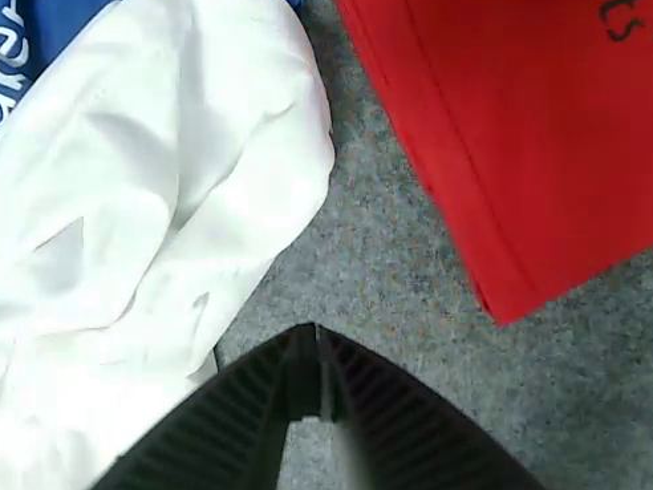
Q: What is the distance between the camera and the red shirt at pixel [566, 93]?
A: Around 7.7 inches.
Q: Would the spot at pixel [366, 373] be farther from the viewpoint than the crumpled white shirt at pixel [129, 213]? Answer yes or no.
A: No.
Q: Q: distance between the red shirt at pixel [566, 93] and the crumpled white shirt at pixel [129, 213]?
A: Around 5.7 inches.
Q: Depth reading at the spot at pixel [300, 215]?
A: Around 8.1 inches.
Q: Who's farther from the camera here, the spot at pixel [73, 37] or the spot at pixel [449, 399]?
A: The spot at pixel [449, 399].
Q: Depth of the spot at pixel [563, 137] from the viewer?
A: Around 7.9 inches.
